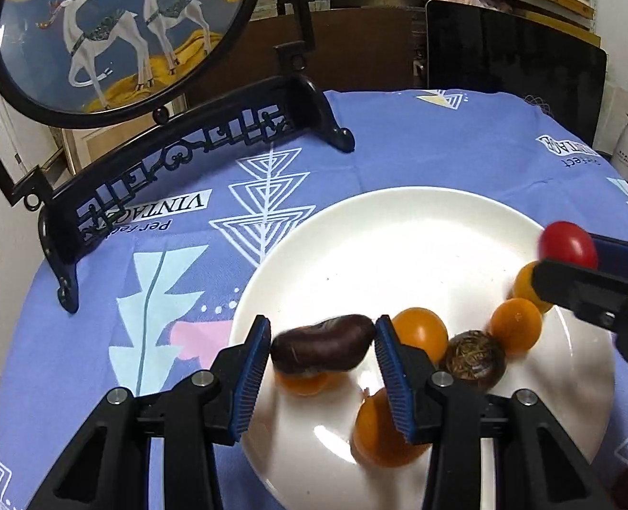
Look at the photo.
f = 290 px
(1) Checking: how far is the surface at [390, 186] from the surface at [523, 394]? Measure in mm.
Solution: 251 mm
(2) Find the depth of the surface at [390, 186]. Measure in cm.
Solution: 28.6 cm
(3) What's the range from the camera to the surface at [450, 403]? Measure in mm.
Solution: 65 mm
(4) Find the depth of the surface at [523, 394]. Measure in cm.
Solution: 6.1 cm
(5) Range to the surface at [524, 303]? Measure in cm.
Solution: 14.2 cm
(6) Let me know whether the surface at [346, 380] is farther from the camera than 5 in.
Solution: Yes
